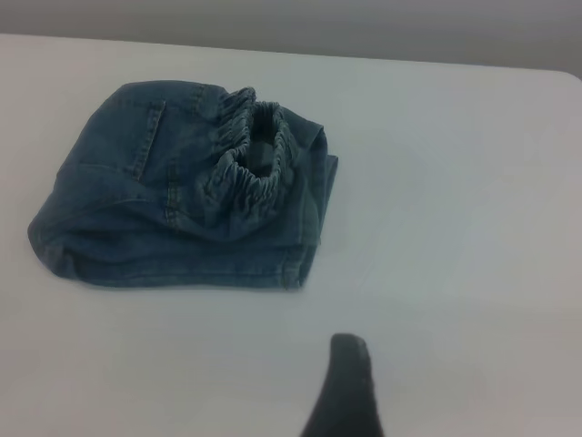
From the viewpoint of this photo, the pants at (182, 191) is 524 millimetres away.
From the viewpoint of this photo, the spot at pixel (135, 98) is 606 millimetres away.
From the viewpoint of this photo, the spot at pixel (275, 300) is 487 millimetres away.
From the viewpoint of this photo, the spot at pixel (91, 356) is 458 millimetres away.
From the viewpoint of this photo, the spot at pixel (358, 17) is 789 millimetres away.
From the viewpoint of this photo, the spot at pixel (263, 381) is 441 millimetres away.
